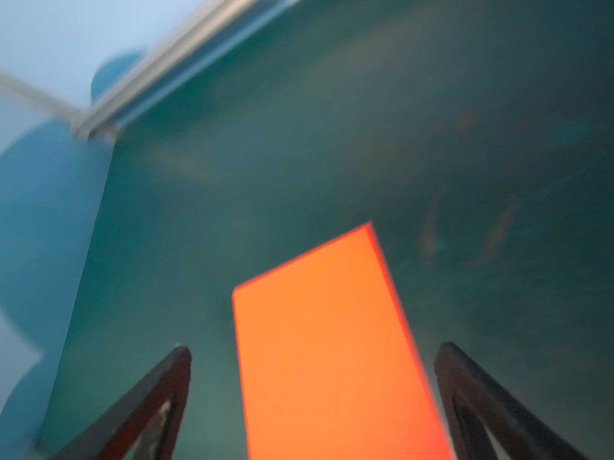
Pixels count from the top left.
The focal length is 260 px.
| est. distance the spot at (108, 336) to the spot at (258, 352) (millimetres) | 386 |
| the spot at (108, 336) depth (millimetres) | 500 |
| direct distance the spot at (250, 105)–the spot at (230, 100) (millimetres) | 63 |
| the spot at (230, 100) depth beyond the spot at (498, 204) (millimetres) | 239 |
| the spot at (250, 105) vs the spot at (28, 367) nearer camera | spot at (250, 105) |
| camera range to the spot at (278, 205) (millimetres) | 323 |
